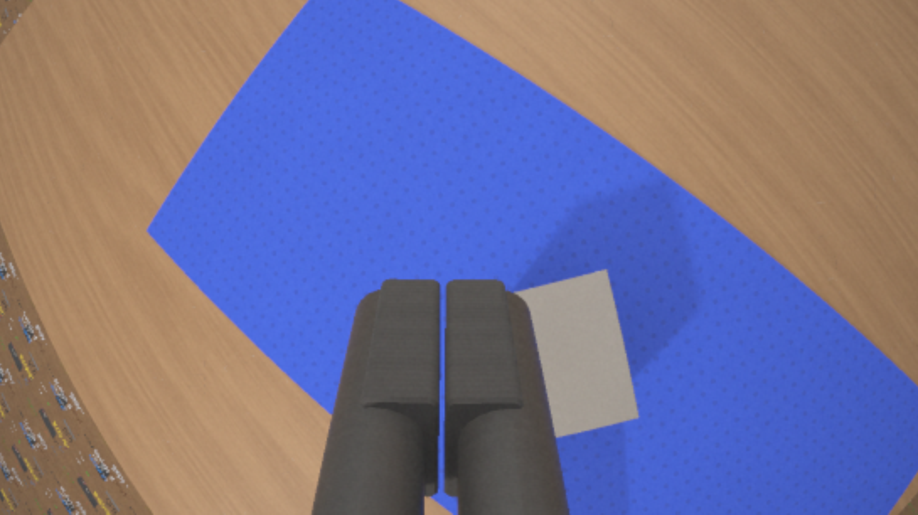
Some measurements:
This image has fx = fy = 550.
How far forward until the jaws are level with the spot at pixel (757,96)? 0.258 metres
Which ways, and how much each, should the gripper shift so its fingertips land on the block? 0.068 metres right, 0.119 metres down, 0.130 metres forward
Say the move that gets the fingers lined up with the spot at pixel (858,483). 0.292 metres right, 0.233 metres down
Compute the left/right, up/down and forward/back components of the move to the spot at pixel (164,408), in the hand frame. 0.222 metres left, 0.251 metres down, 0.201 metres forward
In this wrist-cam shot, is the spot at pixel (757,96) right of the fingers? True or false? True
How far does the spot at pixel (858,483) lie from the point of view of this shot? 0.276 metres
